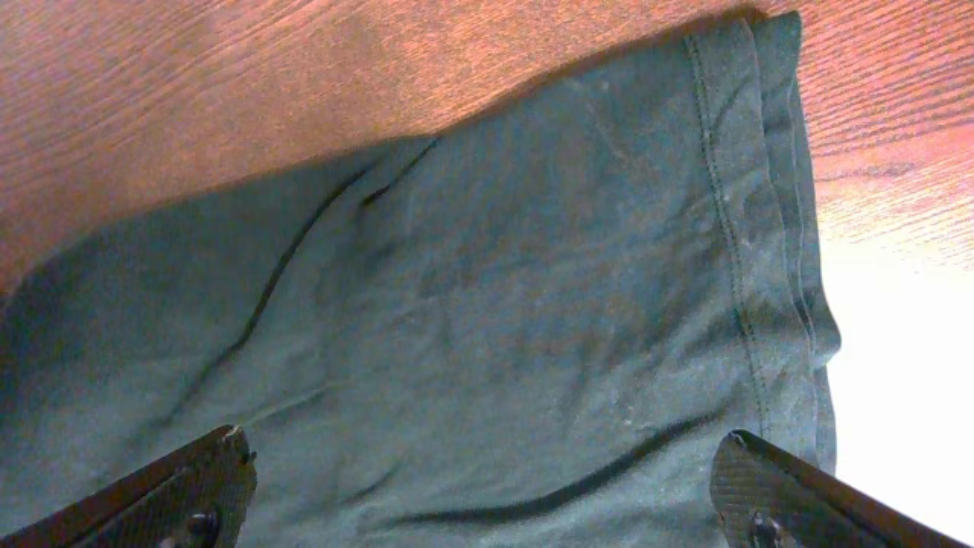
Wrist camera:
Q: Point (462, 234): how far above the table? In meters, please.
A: 0.000 metres.
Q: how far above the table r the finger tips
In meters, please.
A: 0.148 metres.
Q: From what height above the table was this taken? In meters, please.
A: 0.238 metres.
